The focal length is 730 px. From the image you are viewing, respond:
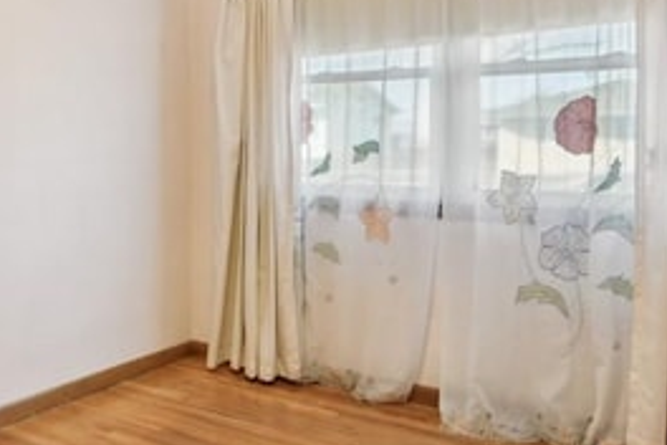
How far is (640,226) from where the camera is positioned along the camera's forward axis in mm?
3028

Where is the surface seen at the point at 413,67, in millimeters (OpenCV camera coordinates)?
(328, -709, 3413)

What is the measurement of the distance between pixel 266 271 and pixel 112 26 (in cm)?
146

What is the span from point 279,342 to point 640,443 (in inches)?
60.5

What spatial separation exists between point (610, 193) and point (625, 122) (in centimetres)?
27

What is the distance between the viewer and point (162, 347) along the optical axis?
12.9 ft

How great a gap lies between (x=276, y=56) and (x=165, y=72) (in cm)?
64

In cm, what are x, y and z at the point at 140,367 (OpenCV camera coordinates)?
(-101, 75, 372)

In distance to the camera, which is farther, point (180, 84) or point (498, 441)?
point (180, 84)

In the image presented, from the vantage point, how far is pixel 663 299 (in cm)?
300

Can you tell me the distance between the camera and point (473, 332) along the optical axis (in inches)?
132

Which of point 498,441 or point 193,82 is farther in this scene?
point 193,82

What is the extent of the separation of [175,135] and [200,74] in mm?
374

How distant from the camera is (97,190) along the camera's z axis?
3361 mm

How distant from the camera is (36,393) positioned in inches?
121

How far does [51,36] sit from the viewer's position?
3.02 m

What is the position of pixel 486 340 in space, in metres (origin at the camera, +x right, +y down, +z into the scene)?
(0.59, 0.48, 3.34)

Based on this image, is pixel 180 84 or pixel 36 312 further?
pixel 180 84

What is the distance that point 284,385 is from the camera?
12.3ft

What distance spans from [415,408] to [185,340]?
1.31m

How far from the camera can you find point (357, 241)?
11.9ft
